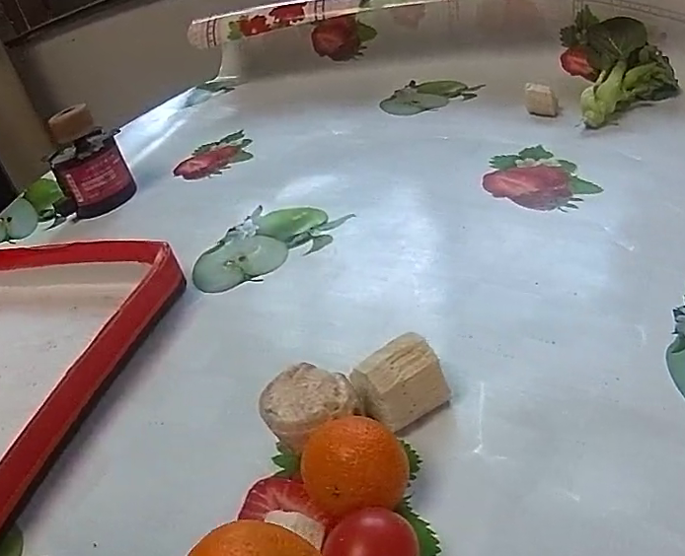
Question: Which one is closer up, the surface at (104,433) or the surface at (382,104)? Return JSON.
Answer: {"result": "surface at (104,433)"}

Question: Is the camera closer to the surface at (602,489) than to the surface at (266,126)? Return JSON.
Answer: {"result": true}

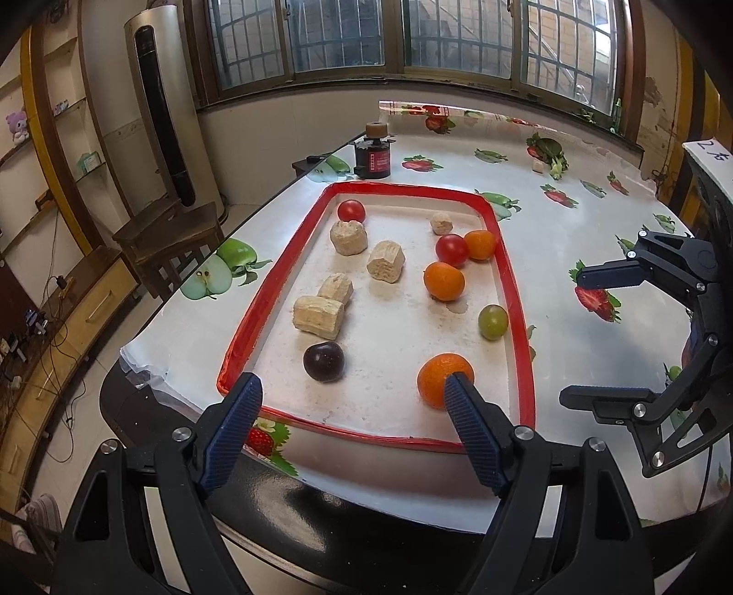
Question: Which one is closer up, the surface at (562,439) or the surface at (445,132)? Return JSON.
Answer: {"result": "surface at (562,439)"}

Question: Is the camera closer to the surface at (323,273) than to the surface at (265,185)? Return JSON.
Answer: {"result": true}

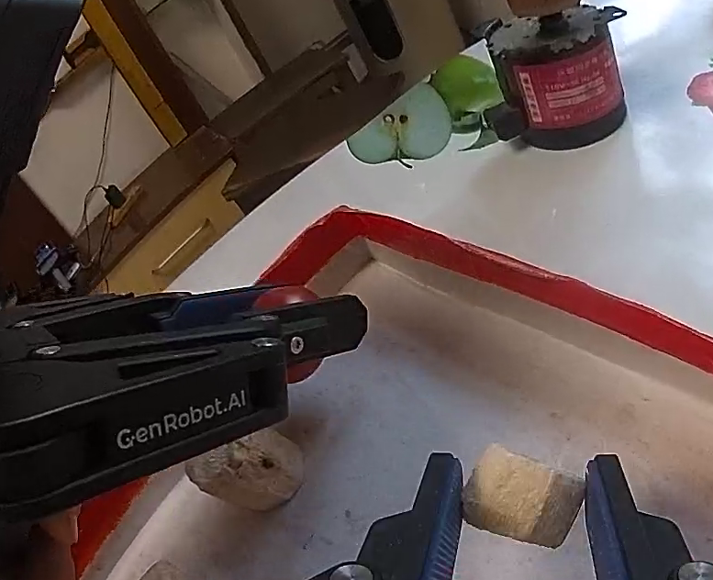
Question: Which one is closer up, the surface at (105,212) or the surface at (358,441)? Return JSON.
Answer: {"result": "surface at (358,441)"}

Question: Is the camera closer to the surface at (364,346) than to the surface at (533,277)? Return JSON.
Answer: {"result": false}

